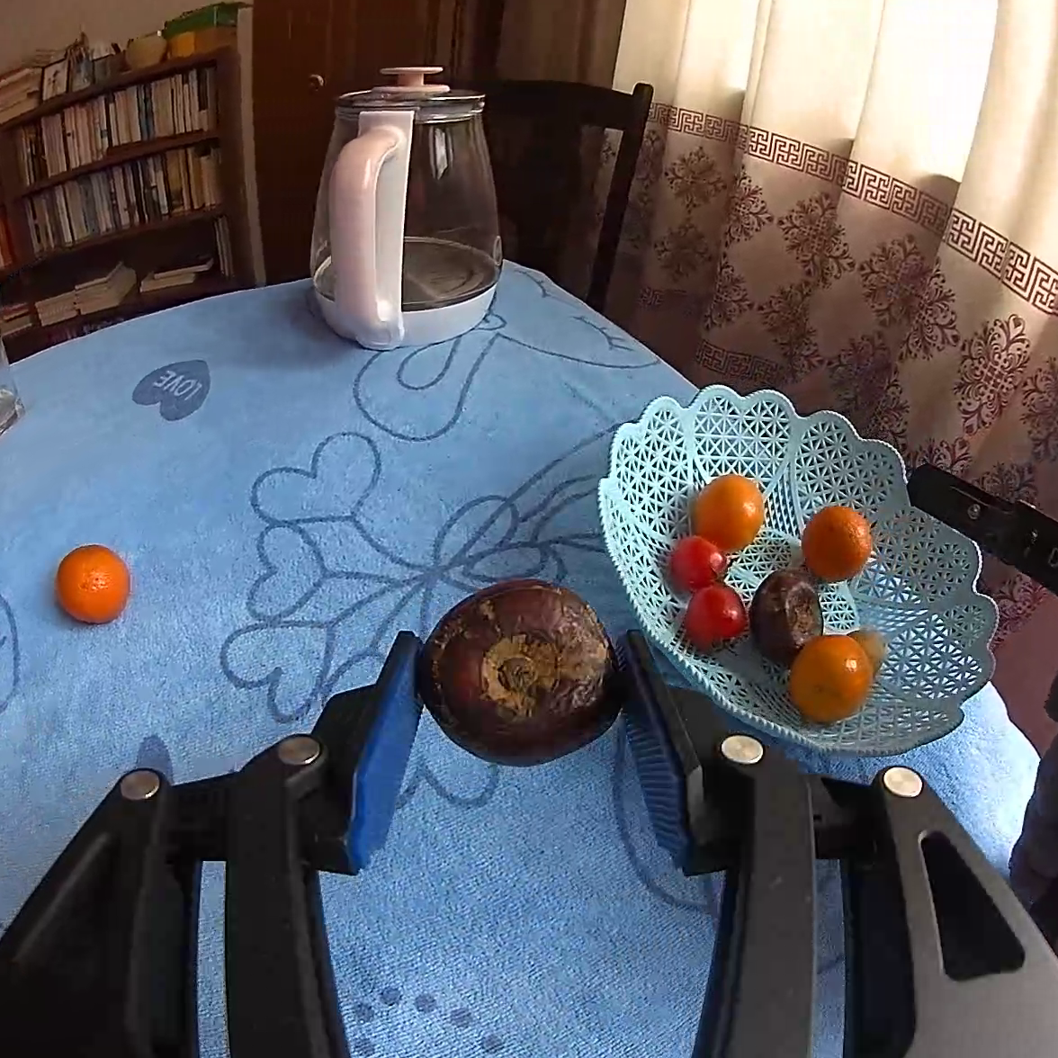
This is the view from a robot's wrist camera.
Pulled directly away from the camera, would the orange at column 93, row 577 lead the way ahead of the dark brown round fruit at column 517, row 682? yes
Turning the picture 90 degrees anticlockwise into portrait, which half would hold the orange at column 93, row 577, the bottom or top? bottom
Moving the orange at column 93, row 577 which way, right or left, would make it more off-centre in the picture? left
